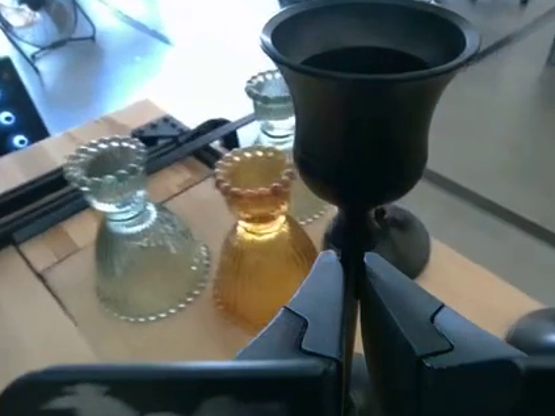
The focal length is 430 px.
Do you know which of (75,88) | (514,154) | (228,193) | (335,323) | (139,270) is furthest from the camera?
(75,88)

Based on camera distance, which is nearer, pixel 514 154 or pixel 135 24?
pixel 514 154

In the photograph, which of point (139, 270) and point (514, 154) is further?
point (514, 154)

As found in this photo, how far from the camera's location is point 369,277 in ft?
0.288

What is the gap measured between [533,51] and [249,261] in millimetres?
3146

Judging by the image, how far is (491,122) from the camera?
6.900 ft

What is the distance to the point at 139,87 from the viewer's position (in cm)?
265.9

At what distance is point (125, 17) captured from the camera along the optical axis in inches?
139.09

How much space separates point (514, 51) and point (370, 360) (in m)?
3.195

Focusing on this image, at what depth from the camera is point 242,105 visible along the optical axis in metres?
2.423

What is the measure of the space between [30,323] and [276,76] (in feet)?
1.139

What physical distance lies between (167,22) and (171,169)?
10.454 feet

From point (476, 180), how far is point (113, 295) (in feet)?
5.981

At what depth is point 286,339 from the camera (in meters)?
0.064

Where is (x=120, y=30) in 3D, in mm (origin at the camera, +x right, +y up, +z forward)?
(-1183, 1343, 3324)

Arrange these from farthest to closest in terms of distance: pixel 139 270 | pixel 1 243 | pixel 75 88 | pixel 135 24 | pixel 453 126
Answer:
pixel 135 24 → pixel 75 88 → pixel 453 126 → pixel 1 243 → pixel 139 270

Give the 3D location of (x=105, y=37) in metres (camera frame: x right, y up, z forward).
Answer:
(-1.261, 1.263, 3.255)

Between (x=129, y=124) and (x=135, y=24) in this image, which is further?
(x=135, y=24)

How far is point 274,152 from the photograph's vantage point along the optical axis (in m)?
0.210

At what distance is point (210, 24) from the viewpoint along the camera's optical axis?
10.852 feet

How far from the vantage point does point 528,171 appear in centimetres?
179.6

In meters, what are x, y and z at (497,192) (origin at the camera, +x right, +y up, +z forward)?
(0.935, 0.067, 1.717)

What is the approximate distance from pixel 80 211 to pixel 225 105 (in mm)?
1981
